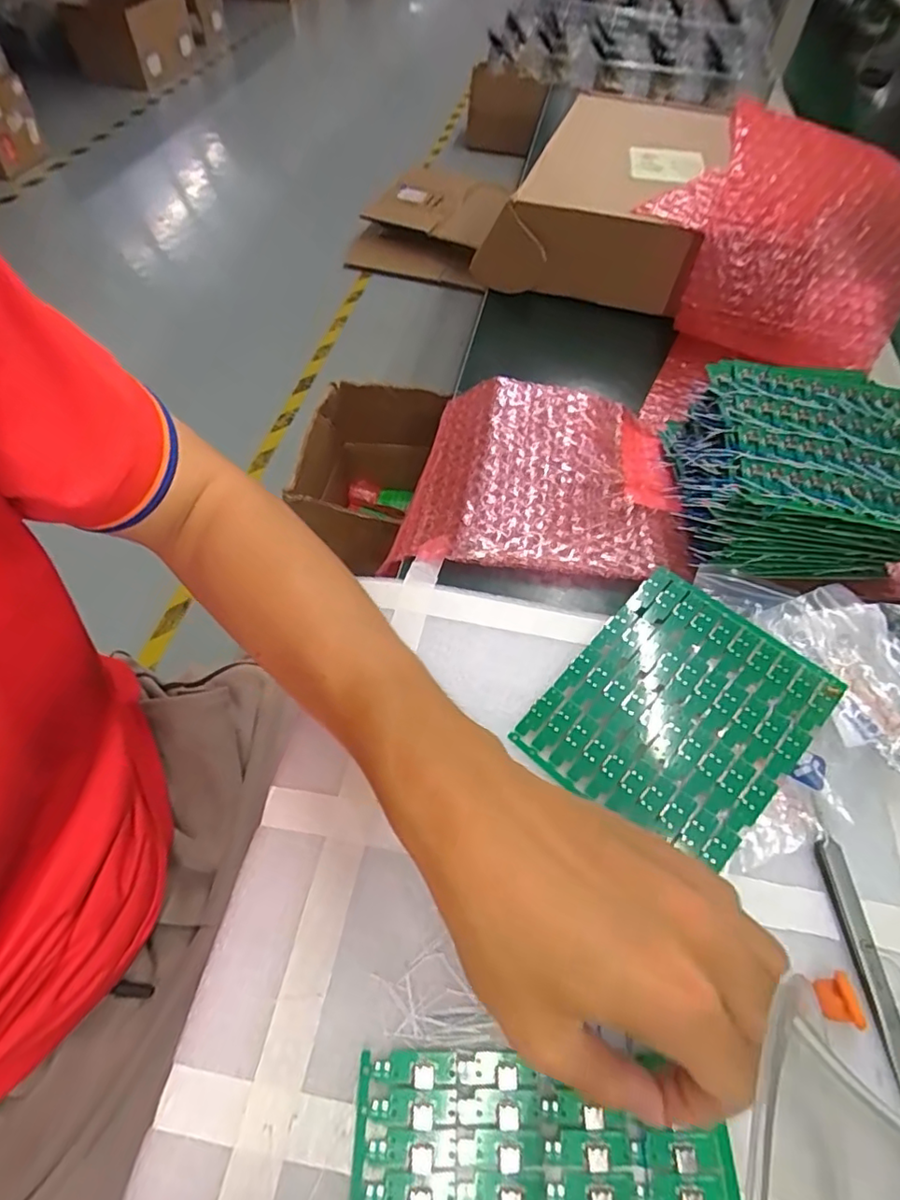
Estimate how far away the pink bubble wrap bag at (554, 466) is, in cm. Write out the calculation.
Edge pixels: (381, 565), (690, 573)
Physical size ≈ 22.2 cm
Size in the image = √((690 - 381)² + (573 - 565)²) = 309 px
Focal length ≈ 580 px
Distance = focal length × physical size / size in the image = 580 × 22.2 / 309 = 41.7 cm
